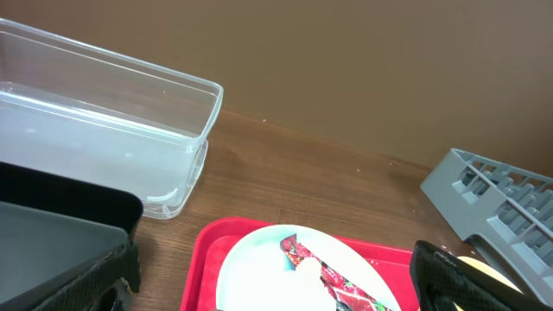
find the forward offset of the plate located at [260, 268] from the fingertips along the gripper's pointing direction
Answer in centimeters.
about 13 cm
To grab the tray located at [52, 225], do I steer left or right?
left
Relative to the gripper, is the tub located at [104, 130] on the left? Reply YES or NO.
YES
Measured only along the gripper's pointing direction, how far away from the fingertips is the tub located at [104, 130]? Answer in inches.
about 7 in
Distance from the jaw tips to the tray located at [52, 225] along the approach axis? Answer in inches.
about 5 in
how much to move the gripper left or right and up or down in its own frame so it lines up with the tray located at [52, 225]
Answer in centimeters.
left: 21 cm, down: 10 cm
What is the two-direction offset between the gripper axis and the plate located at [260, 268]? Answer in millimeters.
left: 16 mm, down: 150 mm
